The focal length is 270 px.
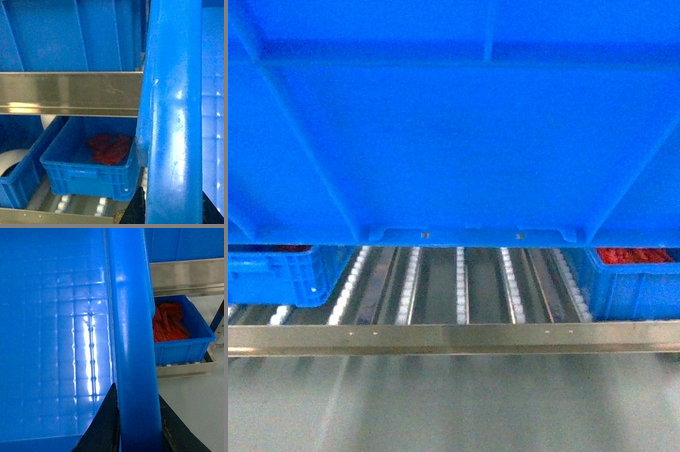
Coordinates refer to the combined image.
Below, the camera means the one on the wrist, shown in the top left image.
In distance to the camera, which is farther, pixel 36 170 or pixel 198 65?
pixel 36 170

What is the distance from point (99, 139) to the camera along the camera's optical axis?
50.02 inches

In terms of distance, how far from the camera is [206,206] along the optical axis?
77 millimetres

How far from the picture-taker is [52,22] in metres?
0.506

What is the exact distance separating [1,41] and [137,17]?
261mm

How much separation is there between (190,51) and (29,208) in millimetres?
1018

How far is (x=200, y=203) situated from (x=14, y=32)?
0.531 meters

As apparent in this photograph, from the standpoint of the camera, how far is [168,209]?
0.068 metres

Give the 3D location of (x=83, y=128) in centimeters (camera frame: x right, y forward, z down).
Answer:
(-13.4, 131.1, 7.9)

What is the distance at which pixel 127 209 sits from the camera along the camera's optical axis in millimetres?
79

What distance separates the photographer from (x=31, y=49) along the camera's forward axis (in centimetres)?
54.7

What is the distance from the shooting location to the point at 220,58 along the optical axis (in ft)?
0.870

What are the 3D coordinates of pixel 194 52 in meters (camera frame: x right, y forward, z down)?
(0.027, 0.089, -0.020)

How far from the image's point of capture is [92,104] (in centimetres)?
53.9

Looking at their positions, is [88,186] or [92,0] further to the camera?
[88,186]

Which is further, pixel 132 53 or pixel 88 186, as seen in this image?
pixel 88 186

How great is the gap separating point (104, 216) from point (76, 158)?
346 mm
